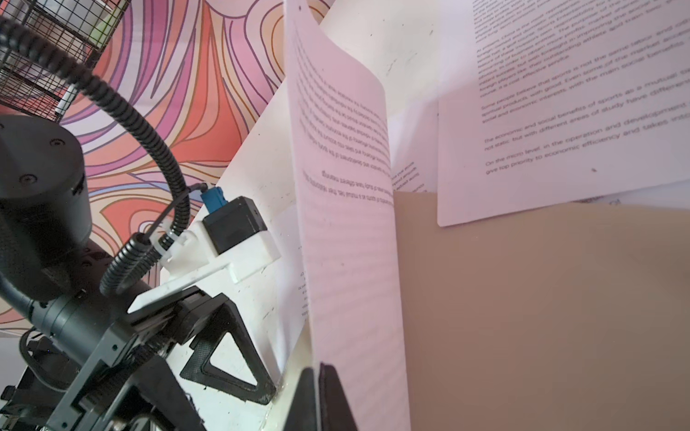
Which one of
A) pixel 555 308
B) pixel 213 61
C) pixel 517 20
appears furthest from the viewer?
pixel 213 61

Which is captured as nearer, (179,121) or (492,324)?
(492,324)

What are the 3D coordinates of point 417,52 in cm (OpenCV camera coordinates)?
(7.5, -16.4, 33.6)

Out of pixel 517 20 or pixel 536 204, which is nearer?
pixel 536 204

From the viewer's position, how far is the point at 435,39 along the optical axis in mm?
324

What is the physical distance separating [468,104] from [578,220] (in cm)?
12.1

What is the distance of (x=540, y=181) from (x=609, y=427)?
4.48 inches

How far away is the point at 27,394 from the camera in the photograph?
0.322 meters

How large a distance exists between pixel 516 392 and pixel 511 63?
21.1 cm

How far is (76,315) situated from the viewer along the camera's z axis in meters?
0.178

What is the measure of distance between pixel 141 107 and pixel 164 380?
56.3 cm

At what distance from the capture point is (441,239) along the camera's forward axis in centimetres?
21.9

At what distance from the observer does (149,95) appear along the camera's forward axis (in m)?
0.546

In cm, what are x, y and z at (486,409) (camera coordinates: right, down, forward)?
(6.9, 9.0, 16.3)

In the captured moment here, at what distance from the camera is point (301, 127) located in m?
0.110

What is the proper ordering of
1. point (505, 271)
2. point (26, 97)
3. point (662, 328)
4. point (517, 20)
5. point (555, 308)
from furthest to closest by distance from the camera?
1. point (26, 97)
2. point (517, 20)
3. point (505, 271)
4. point (555, 308)
5. point (662, 328)

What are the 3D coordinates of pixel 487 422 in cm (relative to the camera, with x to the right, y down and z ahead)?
(6.8, 9.4, 16.0)

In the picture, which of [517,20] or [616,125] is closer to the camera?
[616,125]

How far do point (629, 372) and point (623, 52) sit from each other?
167mm

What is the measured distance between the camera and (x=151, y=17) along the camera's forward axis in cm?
50.3

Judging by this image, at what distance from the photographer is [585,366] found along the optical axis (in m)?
0.147

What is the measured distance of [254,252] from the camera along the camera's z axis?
19.2 centimetres

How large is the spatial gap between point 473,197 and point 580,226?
0.059m
